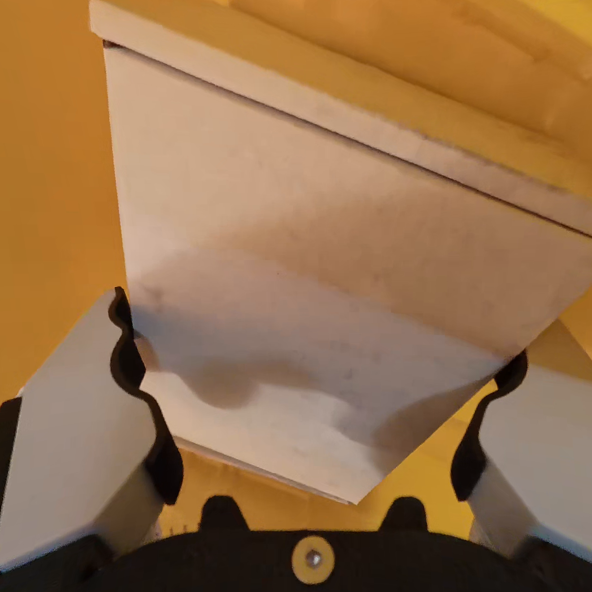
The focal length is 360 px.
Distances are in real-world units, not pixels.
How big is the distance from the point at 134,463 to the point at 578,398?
0.09m

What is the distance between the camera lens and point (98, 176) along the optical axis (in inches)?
5.00

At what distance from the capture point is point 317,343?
0.10 metres

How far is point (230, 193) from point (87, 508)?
0.209 feet

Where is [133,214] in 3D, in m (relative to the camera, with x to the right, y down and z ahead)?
(-0.038, -0.019, 0.090)

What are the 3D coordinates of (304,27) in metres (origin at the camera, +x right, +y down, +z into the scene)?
(0.003, -0.075, 0.106)

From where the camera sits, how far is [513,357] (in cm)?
8.9

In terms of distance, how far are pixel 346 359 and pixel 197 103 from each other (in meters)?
0.07

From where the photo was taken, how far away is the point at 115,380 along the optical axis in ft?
0.28

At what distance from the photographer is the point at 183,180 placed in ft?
0.27

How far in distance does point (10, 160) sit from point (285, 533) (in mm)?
108

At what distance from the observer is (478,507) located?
65 millimetres

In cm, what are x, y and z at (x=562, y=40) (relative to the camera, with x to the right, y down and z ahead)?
(6.7, -6.3, 8.9)

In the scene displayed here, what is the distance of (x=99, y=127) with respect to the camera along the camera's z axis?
118 millimetres

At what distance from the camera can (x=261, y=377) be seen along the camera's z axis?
0.12 meters

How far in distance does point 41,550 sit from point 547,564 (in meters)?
0.08

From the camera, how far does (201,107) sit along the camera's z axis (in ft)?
0.23
